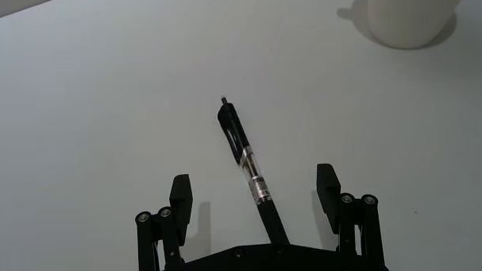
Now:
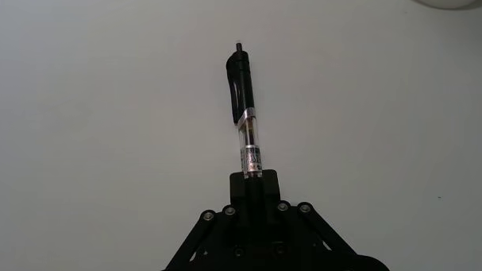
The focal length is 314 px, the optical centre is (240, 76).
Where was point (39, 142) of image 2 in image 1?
[75, 192]
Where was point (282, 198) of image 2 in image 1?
[280, 223]
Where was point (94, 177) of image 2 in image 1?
[123, 218]
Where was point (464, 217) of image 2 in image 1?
[436, 227]
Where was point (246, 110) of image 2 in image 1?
[244, 149]
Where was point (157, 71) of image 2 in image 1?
[170, 123]
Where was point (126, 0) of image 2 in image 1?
[140, 65]
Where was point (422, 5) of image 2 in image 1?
[388, 47]
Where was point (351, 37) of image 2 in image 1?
[330, 81]
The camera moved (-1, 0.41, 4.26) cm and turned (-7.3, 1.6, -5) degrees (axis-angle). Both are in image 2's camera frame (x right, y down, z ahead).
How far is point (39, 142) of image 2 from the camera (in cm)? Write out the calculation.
In image 1: (75, 192)
Lens distortion: small
With the camera's turn undone = (75, 192) rotated by (7.3, -1.6, 5) degrees = (62, 135)
Disparity in x = 62 - 39 = 23 px
Pixels from centre = 62 - 240 = -178 px
Depth = (focal length * move right - pixels from centre * move ahead) / disparity = (314 * (-1) - (-178) * 4.26) / 23 = (-314 - (-758.28)) / 23 = 444.28 / 23 = 19.3 cm
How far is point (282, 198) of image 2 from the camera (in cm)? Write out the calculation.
In image 1: (280, 223)
Lens distortion: small
With the camera's turn undone = (280, 223) rotated by (7.3, -1.6, 5) degrees = (259, 179)
Disparity in x = 259 - 282 = -23 px
Pixels from centre = 259 - 240 = 19 px
Depth = (focal length * move right - pixels from centre * move ahead) / disparity = (314 * (-1) - 19 * 4.26) / (-23) = (-314 - 80.94) / (-23) = -394.94 / (-23) = 17.2 cm
